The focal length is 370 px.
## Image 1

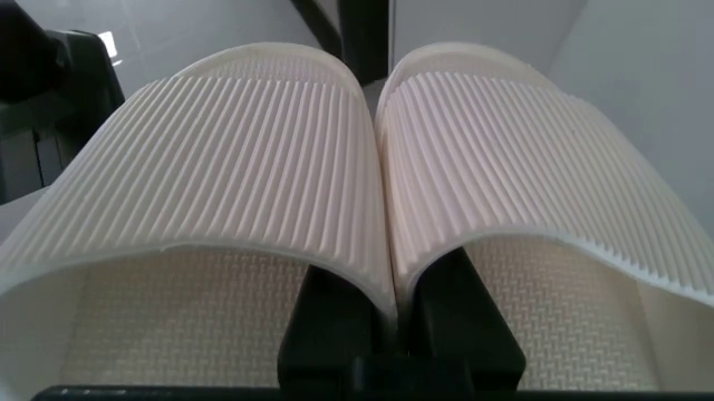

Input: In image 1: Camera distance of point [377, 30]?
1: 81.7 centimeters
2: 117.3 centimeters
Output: 1
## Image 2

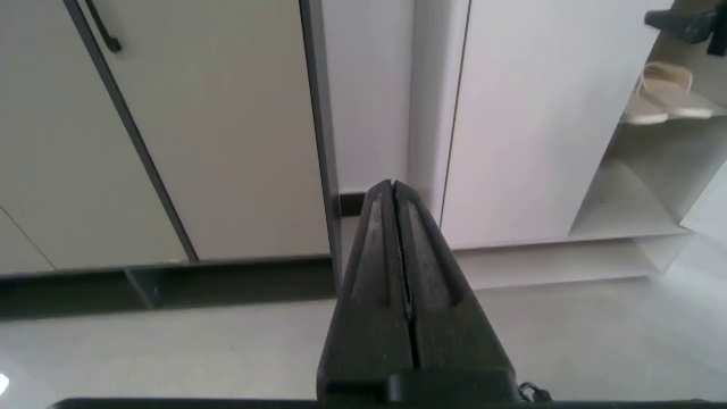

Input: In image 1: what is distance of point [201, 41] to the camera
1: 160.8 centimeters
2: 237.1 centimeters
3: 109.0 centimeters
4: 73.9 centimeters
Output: 3
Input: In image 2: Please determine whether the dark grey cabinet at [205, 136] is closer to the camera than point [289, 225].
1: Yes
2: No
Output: 1
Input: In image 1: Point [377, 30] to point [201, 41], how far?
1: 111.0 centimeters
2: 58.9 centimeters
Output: 2
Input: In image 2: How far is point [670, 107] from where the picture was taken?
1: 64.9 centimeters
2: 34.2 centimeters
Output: 1
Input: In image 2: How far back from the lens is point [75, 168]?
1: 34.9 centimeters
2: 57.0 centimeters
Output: 2
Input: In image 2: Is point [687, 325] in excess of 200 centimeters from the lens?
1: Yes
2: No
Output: 2
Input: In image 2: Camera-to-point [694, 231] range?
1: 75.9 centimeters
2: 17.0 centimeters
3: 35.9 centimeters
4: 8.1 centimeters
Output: 1
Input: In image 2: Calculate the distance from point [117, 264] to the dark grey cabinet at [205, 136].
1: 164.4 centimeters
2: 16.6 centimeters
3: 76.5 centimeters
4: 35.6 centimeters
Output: 4
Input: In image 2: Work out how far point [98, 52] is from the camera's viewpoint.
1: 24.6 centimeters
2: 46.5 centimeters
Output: 2
